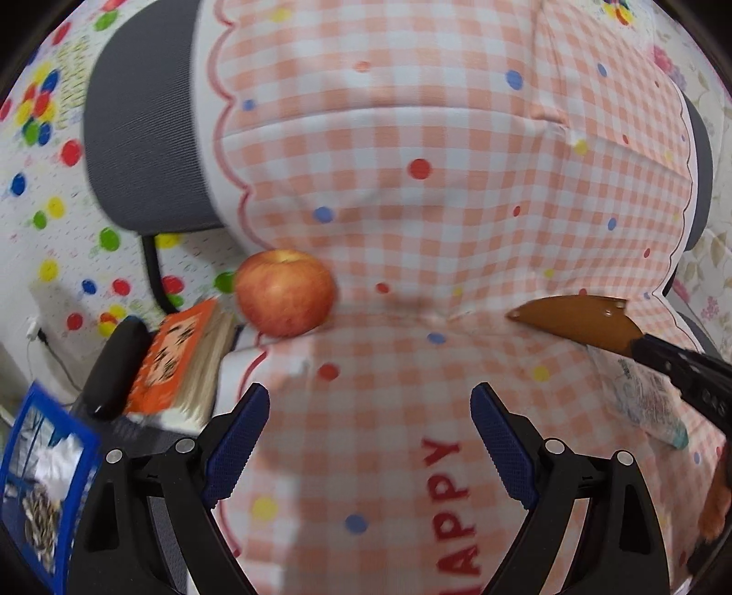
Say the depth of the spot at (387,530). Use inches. 4.5 inches
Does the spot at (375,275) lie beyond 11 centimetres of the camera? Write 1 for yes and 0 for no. 1
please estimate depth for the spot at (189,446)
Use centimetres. 6.6 centimetres
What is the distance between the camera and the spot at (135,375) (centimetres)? 17.0 centimetres
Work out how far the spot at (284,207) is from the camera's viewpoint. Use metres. 0.196 metres
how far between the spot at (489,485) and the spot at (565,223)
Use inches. 9.0 inches
